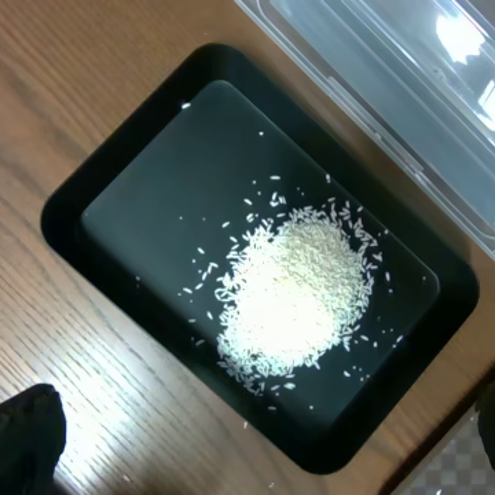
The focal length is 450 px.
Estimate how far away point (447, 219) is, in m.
0.364
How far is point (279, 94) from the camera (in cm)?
34.8
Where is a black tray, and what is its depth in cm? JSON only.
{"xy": [217, 135], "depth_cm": 34.8}
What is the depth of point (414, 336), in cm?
35.7
